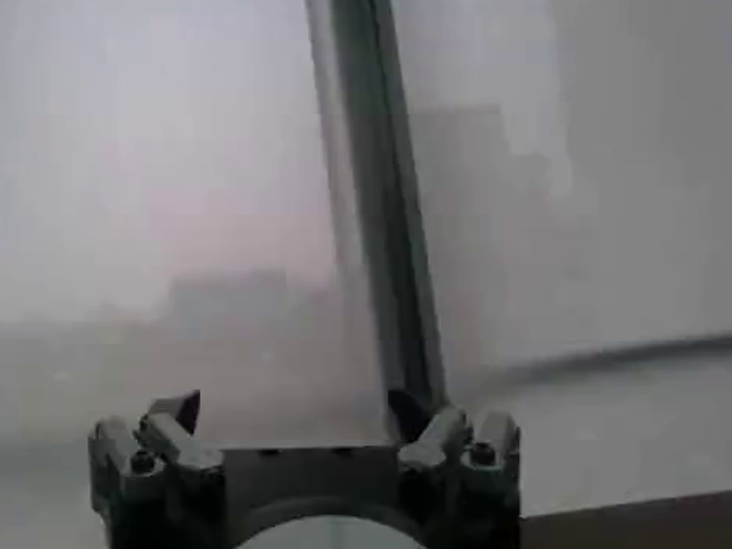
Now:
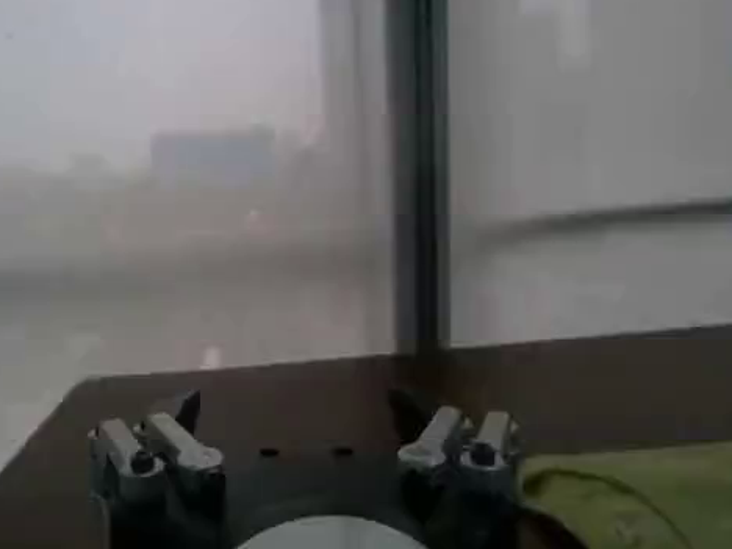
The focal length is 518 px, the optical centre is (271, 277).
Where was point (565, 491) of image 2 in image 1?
out of view
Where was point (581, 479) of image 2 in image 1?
out of view
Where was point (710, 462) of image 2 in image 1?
out of view
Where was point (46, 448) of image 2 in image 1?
out of view
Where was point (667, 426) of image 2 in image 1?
out of view
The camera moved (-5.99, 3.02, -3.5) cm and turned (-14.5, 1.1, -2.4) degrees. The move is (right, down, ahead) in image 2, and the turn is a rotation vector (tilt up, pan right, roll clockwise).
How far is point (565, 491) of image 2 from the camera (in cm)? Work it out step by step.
Match in image 1: out of view, so can't triangulate
Estimated depth ≈ 40.5 cm
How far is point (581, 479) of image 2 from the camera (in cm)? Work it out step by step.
Match in image 1: out of view, so can't triangulate
Estimated depth ≈ 42.3 cm
